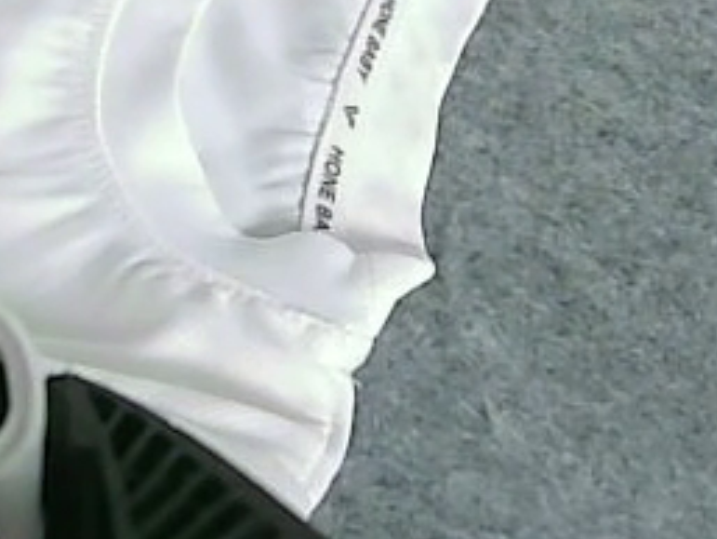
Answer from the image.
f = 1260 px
distance camera the spot at <238, 99>
Measure in cm. -> 23.2
Estimate depth: the spot at <684, 294>. Measure in cm. -> 30.7
How far into the scene is the spot at <238, 90>, counting from the camera (cm)? -> 23.3
How far apart are the spot at <238, 90> and the spot at <640, 152> in real space, point to point (cm)? -> 12.4
please estimate depth for the spot at <444, 129>
Measure in cm. -> 29.7
From where this photo was taken, how far away is the spot at <640, 152> (cm)? -> 31.9
distance from camera to the spot at <23, 423> (cm)? -> 11.7
